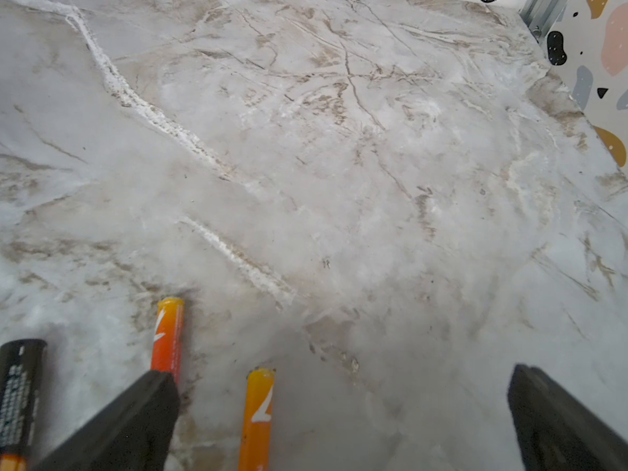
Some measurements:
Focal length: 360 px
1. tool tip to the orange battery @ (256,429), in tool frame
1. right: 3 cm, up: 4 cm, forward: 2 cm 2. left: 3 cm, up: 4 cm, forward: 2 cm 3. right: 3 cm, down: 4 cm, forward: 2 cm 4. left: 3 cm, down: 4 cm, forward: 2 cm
4
